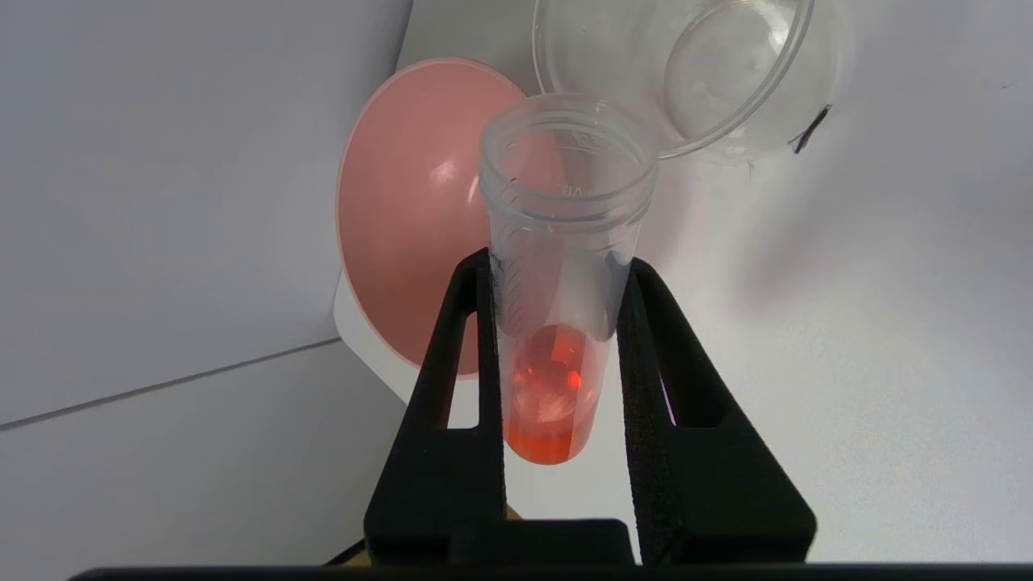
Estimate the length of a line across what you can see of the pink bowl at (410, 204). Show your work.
Actual size ~ 14.6 cm
Edge pixels: (382, 337), (449, 58)
Size in the image = sqrt((449 - 382)**2 + (337 - 58)**2) = 287 px
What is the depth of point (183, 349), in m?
0.337
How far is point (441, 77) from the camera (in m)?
0.241
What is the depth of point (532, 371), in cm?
12.5
